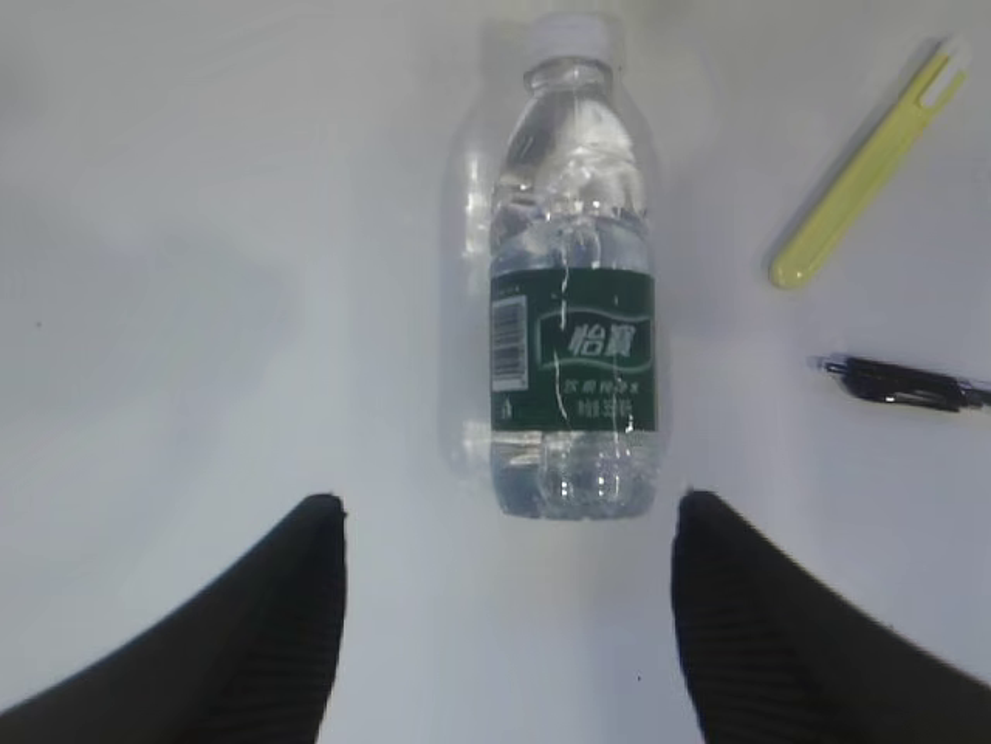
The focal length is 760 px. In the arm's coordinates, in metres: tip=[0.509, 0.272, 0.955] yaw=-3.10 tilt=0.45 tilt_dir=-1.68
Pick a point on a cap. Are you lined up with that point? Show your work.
Cap: pixel (559, 34)
Going straight down, the gripper lands at: (469, 461)
Error right in the image ≈ 0.029 m
Error up in the image ≈ 0.155 m
Image right, in the arm's axes = (cos(yaw), sin(yaw)) = (cos(-3.10), sin(-3.10)) = (-0.999, -0.042)
Image up, in the arm's axes = (-sin(yaw), cos(yaw)) = (0.042, -0.999)
Move = error right × image right + error up × image up = 0.029 × (-0.999, -0.042) + 0.155 × (0.042, -0.999) = (-0.022, -0.156) m
Target = tip + move = (0.509, 0.272) + (-0.022, -0.156) = (0.487, 0.116) m
Length of the move = √((-0.022)² + (-0.156)²) = 0.158 m
Lined up (within 0.02 m)? 0.158 ≥ 0.02, so no
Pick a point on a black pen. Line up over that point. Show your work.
Black pen: pixel (869, 380)
Going straight down, the gripper lands at: (469, 461)
Error right in the image ≈ 0.161 m
Error up in the image ≈ 0.034 m
Image right, in the arm's axes = (cos(yaw), sin(yaw)) = (cos(-3.10), sin(-3.10)) = (-0.999, -0.042)
Image up, in the arm's axes = (-sin(yaw), cos(yaw)) = (0.042, -0.999)
Move = error right × image right + error up × image up = 0.161 × (-0.999, -0.042) + 0.034 × (0.042, -0.999) = (-0.159, -0.041) m
Target = tip + move = (0.509, 0.272) + (-0.159, -0.041) = (0.350, 0.231) m
Length of the move = √((-0.159)² + (-0.041)²) = 0.164 m
Lined up before moving (within 0.02 m)? 0.164 ≥ 0.02, so no
